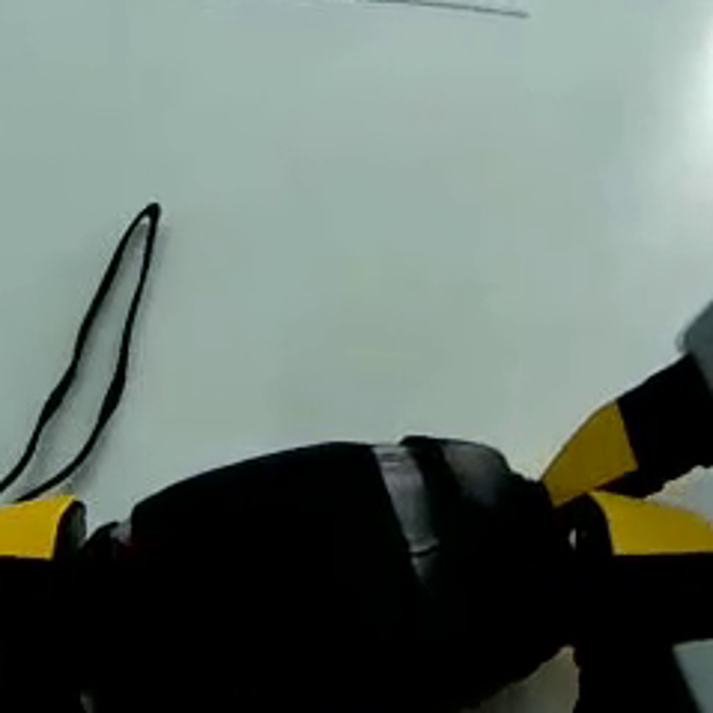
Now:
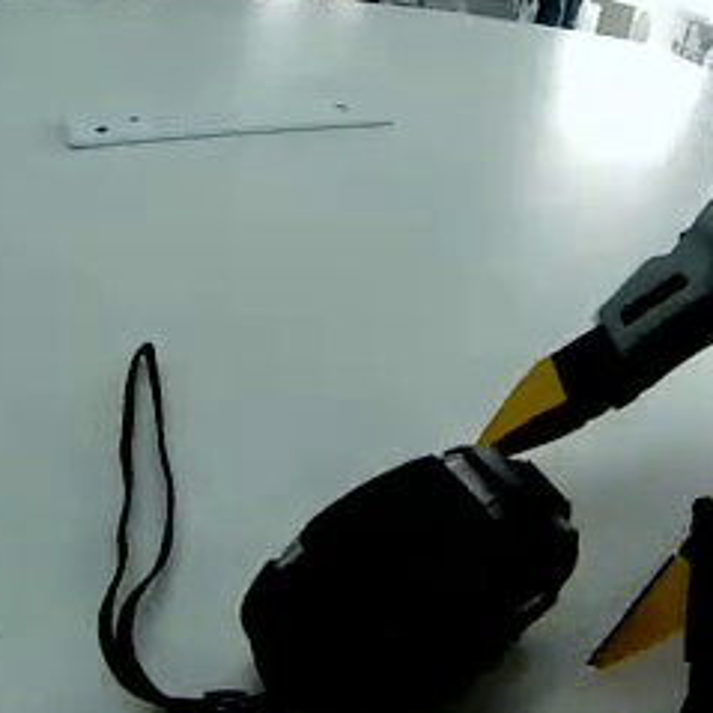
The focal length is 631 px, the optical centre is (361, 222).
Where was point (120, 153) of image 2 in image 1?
[212, 2]
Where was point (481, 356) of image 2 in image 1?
[558, 291]
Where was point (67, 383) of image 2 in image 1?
[57, 234]
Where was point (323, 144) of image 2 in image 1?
[442, 24]
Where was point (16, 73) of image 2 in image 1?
out of view
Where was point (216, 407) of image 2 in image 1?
[213, 289]
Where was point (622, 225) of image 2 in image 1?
out of view
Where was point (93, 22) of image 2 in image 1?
out of view
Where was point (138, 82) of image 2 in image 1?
out of view
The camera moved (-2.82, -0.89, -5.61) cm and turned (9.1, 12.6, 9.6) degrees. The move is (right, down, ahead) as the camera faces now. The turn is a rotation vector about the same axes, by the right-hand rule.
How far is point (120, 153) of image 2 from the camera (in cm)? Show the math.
In image 1: (212, 2)
Lens distortion: too large to triangulate
Depth by eye ≈ 42.9 cm
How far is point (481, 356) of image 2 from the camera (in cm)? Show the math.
In image 1: (558, 291)
Lens distortion: too large to triangulate
Depth by eye ≈ 30.8 cm
